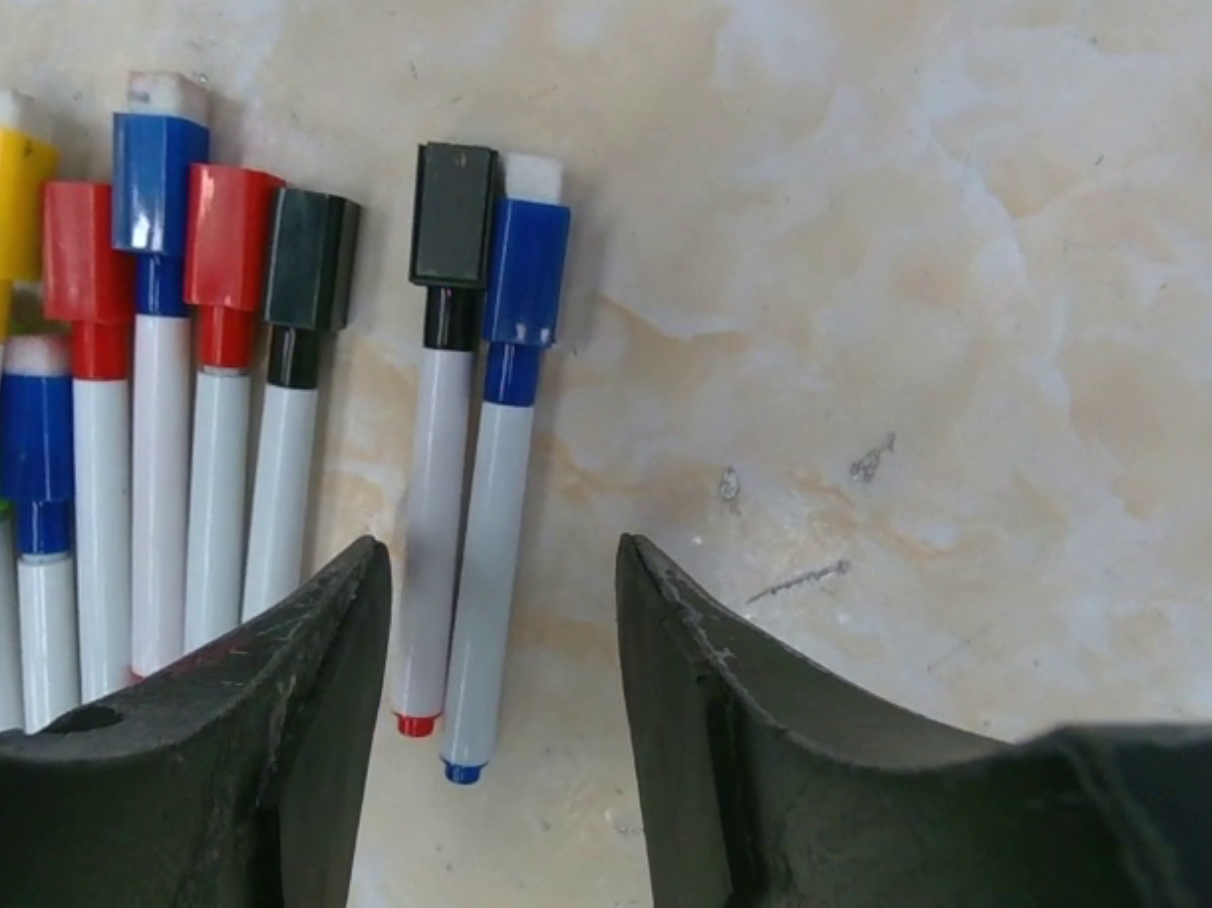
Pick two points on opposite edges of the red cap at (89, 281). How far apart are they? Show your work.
Physical size ≈ 3.3 cm
Endpoints: (89, 183), (89, 378)
Size in pixels = 378 − 183 = 195 px
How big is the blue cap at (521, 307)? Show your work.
Physical size ≈ 3.3 cm
Endpoints: (509, 405), (534, 204)
Size in pixels = √((534 − 509)² + (405 − 204)²) = 203 px
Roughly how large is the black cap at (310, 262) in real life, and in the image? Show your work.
Physical size ≈ 2.3 cm
Endpoints: (303, 329), (318, 193)
Size in pixels = √((318 − 303)² + (329 − 193)²) = 137 px
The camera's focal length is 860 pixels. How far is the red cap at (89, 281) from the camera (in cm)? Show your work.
Distance from the camera = focal length × physical size ÷ size in pixels = 860 × 3.3 ÷ 195 = 14.6 cm
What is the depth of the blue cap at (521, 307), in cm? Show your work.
Distance from the camera = focal length × physical size ÷ size in pixels = 860 × 3.3 ÷ 203 = 14.0 cm
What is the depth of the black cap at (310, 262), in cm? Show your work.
Distance from the camera = focal length × physical size ÷ size in pixels = 860 × 2.3 ÷ 137 = 14.4 cm
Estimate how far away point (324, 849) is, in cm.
10.0
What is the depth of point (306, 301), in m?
0.144
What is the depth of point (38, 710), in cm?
16.1
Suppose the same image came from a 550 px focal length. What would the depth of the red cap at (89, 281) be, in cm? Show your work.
Distance from the camera = focal length × physical size ÷ size in pixels = 550 × 3.3 ÷ 195 = 9.3 cm
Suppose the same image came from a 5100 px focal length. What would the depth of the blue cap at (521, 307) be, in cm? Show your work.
Distance from the camera = focal length × physical size ÷ size in pixels = 5100 × 3.3 ÷ 203 = 82.9 cm
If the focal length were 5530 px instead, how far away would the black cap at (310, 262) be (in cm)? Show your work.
Distance from the camera = focal length × physical size ÷ size in pixels = 5530 × 2.3 ÷ 137 = 92.8 cm
